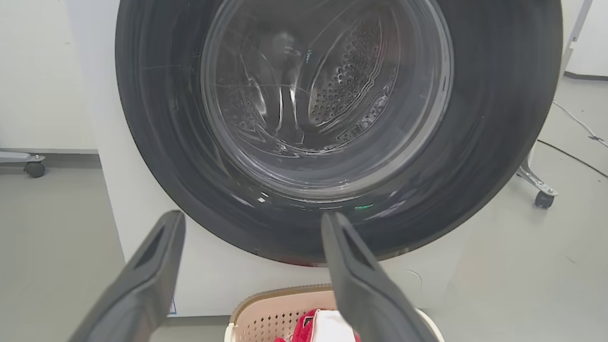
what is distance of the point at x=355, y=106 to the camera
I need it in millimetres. approximately 490 millimetres
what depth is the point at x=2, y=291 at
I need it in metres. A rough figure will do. approximately 0.61 metres
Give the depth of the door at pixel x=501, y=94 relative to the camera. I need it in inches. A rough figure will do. approximately 16 inches
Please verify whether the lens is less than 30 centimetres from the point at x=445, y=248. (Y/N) N
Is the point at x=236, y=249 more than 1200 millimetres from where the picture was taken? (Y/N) N
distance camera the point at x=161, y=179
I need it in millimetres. approximately 427 millimetres
